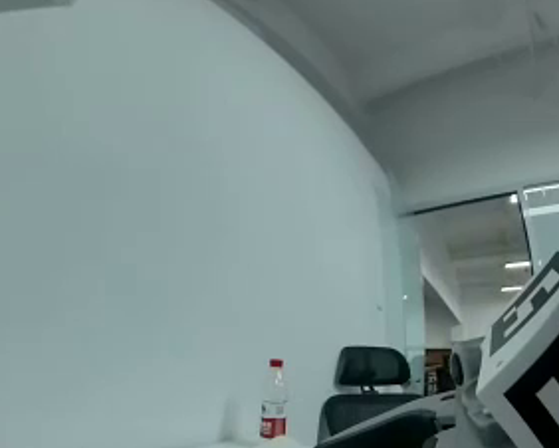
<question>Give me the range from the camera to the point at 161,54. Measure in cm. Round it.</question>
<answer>86</answer>
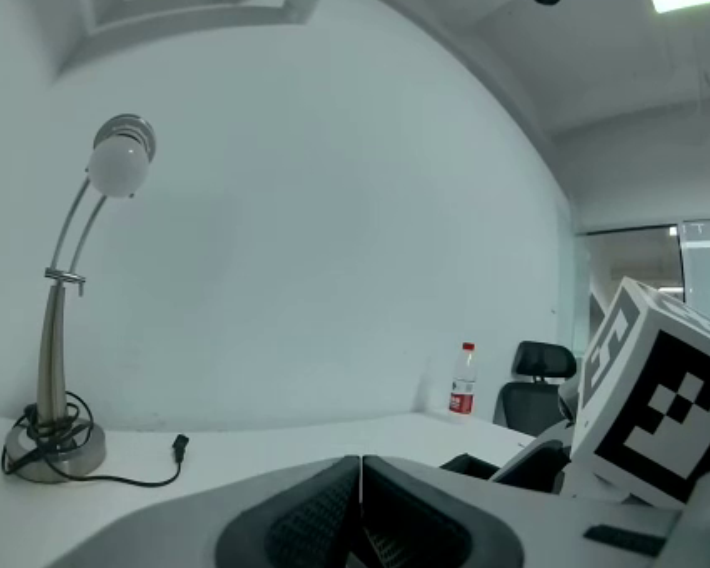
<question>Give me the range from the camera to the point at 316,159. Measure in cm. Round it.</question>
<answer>59</answer>
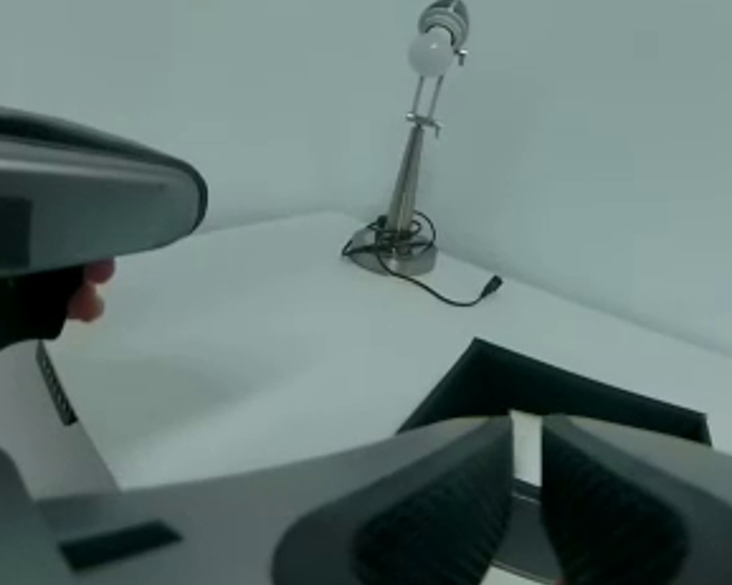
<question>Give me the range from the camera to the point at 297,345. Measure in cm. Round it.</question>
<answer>46</answer>
